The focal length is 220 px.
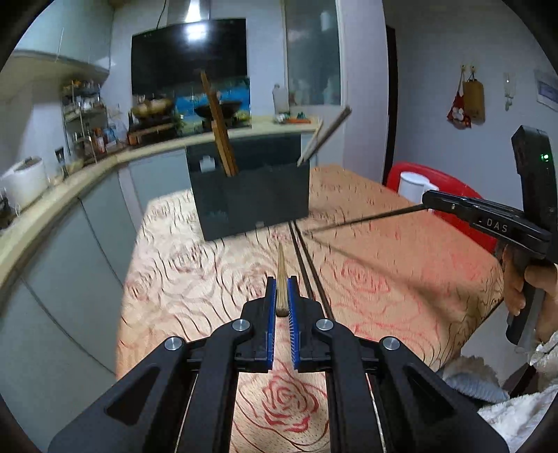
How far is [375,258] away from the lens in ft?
1.039

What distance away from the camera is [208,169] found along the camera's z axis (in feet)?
1.012

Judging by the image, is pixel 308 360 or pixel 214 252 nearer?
pixel 308 360

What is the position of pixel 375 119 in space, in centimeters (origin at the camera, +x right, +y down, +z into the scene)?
(52.3, -60.4, 96.4)

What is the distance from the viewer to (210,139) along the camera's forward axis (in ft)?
3.383

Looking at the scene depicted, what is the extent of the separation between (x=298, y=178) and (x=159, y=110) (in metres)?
1.150

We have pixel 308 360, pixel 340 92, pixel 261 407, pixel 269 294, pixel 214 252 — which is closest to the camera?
pixel 308 360

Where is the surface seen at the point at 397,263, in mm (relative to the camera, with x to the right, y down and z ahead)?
(189, 52, 302)

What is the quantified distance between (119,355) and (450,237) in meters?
0.605

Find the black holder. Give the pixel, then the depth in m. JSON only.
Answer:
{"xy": [251, 198], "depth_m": 0.360}

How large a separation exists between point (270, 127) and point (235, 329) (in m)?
1.205

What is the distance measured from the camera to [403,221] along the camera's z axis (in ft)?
1.346

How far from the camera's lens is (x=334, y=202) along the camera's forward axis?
19.11 inches

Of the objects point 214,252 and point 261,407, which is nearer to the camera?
point 261,407

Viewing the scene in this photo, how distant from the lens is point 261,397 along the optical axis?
0.156m

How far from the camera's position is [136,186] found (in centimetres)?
99.7

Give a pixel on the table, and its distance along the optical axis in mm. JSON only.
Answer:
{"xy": [400, 278], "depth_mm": 275}

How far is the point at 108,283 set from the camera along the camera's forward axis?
0.666 m

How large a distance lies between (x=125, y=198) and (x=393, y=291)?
1309 mm

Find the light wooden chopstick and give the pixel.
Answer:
(280, 275)
